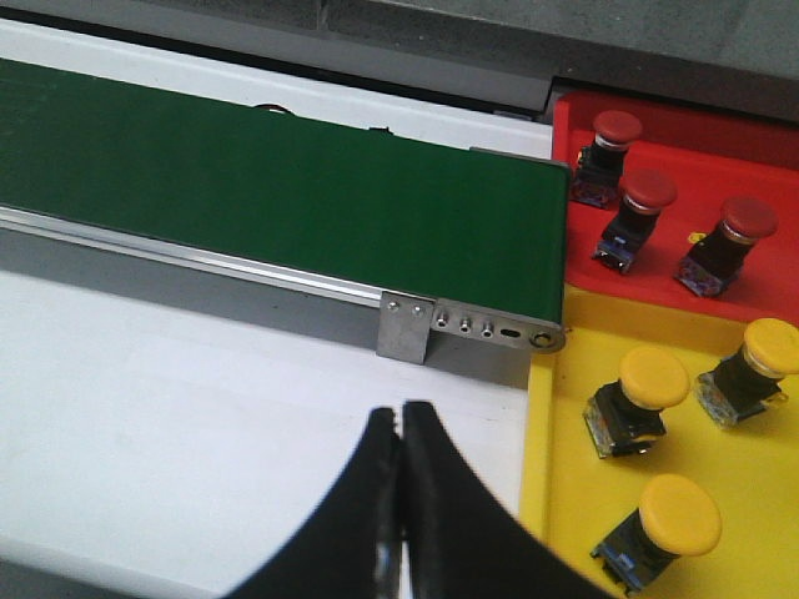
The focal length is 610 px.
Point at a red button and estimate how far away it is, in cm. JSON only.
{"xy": [750, 217], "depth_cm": 42.1}
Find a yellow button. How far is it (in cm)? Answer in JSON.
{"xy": [681, 518], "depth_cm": 28.8}
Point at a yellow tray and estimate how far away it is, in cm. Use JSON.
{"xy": [578, 493], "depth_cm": 37.0}
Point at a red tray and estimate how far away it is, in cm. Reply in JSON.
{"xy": [719, 156], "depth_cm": 59.2}
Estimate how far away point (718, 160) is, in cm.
58.9
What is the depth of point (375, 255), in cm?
39.0
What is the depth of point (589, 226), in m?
0.519
